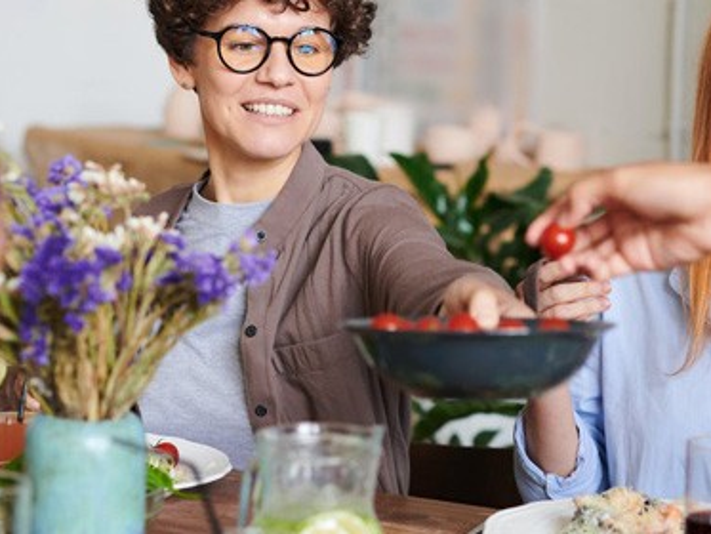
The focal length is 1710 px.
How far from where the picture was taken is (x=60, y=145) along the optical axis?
493 centimetres

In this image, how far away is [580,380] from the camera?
2.38m

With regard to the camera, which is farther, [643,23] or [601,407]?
[643,23]

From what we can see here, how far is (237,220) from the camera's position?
8.28 ft

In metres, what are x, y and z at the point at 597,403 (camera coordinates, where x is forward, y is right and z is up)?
(2.39, 0.34, -0.19)

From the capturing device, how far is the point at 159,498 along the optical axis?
179 cm

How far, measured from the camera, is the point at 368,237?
236 cm

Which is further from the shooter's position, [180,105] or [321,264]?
[180,105]

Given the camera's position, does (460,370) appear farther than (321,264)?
No

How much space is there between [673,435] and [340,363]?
465 mm

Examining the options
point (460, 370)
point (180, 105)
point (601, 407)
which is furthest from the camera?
point (180, 105)

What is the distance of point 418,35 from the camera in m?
5.91

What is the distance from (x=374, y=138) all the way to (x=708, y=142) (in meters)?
2.37

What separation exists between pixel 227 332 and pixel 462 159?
2.36 meters

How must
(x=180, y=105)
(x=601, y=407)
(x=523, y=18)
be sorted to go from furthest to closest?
1. (x=523, y=18)
2. (x=180, y=105)
3. (x=601, y=407)

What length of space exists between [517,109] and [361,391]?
12.1ft

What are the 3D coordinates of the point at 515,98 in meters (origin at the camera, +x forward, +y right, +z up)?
(5.97, 0.56, 0.59)

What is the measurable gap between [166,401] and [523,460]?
20.3 inches

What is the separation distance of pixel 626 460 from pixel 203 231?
0.70 metres

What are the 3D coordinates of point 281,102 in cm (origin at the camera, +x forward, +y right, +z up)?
(247, -11, 24)

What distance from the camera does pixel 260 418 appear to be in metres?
2.37

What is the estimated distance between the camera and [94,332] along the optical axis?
63.2 inches

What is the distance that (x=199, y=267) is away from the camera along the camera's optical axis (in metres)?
1.59
